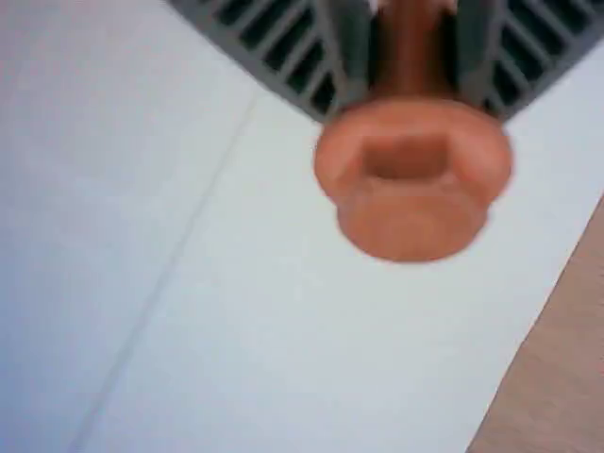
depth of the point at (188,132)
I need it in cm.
29.9 cm
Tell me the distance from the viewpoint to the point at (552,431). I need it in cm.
23.7 cm
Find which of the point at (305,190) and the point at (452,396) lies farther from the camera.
The point at (305,190)
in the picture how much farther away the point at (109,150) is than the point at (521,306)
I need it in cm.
5.4 cm
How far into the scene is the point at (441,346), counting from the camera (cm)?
25.0 cm
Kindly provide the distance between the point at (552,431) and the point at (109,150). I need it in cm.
33.0 cm
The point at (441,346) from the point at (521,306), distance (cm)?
5.2 cm
